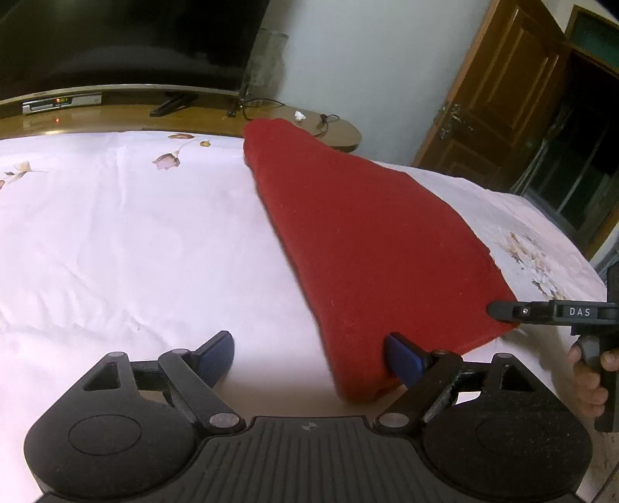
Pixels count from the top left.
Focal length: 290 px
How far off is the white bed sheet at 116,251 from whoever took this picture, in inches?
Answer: The depth is 6.8 inches.
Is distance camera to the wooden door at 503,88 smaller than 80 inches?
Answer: Yep.
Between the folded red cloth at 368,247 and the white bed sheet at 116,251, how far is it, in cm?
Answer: Roughly 18.2 centimetres.
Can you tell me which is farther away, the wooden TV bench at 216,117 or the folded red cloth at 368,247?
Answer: The wooden TV bench, I'd say.
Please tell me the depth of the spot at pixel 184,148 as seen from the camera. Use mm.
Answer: Maybe 301 millimetres.
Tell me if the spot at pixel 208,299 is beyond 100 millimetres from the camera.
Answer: Yep.
